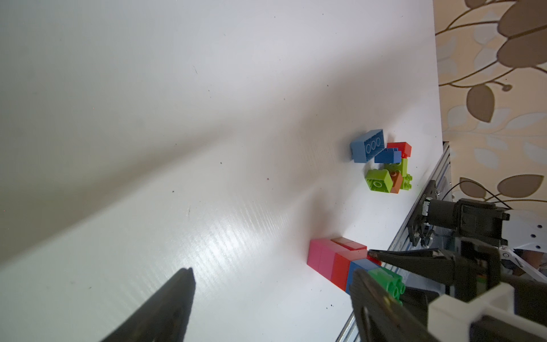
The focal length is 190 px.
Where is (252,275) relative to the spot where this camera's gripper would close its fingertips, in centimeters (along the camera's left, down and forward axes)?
(2.1, 5.0, 10.1)

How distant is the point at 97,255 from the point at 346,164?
0.29m

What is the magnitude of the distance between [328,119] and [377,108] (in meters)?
0.14

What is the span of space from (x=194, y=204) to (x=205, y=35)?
0.13 metres

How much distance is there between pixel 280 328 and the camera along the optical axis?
0.22m

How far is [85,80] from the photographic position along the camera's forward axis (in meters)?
0.12

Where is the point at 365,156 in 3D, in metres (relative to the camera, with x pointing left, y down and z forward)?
(-0.134, -0.018, 0.278)

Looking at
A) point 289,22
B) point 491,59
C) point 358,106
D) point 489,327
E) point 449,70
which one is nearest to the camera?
point 489,327

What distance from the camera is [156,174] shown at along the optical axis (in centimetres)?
14.1

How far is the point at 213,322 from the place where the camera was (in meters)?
0.17

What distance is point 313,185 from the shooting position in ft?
0.81

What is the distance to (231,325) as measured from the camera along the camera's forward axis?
0.606 ft

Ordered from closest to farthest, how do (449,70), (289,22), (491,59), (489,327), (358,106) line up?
(489,327) < (289,22) < (358,106) < (491,59) < (449,70)

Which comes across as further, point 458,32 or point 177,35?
point 458,32

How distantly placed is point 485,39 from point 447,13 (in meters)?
0.12

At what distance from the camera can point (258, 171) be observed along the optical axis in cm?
19.5

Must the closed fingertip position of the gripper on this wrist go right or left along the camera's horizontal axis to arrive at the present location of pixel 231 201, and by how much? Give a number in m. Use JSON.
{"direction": "left", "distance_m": 0.039}

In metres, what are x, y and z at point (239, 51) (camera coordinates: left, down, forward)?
(0.030, -0.103, 0.176)

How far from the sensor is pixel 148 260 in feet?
0.46

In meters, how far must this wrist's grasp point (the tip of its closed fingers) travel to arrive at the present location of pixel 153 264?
0.10

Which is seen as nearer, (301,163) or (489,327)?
(489,327)

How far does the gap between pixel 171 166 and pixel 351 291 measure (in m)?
0.14

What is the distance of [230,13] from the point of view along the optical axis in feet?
0.56

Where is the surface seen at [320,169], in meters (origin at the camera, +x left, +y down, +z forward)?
(-0.064, -0.001, 0.254)

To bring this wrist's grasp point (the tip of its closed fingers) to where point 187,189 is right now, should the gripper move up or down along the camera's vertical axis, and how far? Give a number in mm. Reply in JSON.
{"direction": "up", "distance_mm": 36}

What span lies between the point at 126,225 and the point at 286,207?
0.479 feet

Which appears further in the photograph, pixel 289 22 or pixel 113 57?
pixel 289 22
